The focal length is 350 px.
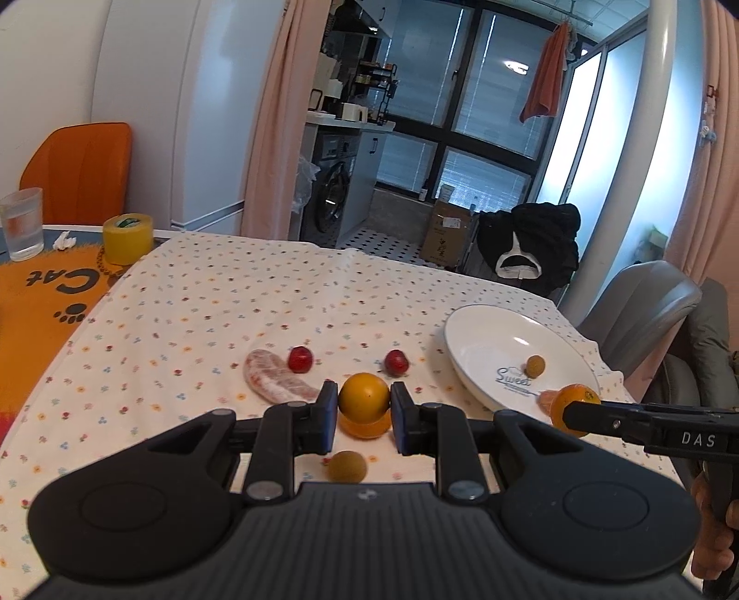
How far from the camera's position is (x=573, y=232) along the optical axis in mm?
1207

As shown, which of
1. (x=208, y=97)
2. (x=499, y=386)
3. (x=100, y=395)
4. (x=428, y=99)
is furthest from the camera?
(x=428, y=99)

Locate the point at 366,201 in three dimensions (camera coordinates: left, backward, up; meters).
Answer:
(0.003, -2.703, 0.866)

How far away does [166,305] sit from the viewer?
13.40 inches

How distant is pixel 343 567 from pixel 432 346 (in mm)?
367

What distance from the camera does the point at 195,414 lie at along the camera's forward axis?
242 millimetres

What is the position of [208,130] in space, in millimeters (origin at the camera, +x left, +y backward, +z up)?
(458, -827, 519)

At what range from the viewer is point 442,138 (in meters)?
2.552

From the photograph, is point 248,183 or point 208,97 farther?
point 248,183

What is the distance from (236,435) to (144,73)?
1117 millimetres

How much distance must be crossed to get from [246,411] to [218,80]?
3.096 ft

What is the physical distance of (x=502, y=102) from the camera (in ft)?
7.432

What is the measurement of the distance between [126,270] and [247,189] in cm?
85.1

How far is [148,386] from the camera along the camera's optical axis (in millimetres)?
233

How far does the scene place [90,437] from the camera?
0.611 ft

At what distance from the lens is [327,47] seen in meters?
2.104

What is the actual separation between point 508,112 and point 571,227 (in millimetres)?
1698

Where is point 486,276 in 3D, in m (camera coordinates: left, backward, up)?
(-0.476, -1.308, 0.129)

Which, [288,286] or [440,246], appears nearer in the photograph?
[288,286]

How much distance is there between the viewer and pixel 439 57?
226.7cm

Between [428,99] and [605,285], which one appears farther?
[428,99]

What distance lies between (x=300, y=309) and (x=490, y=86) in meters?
2.792

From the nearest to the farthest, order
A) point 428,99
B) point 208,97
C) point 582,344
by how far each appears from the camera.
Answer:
1. point 582,344
2. point 208,97
3. point 428,99
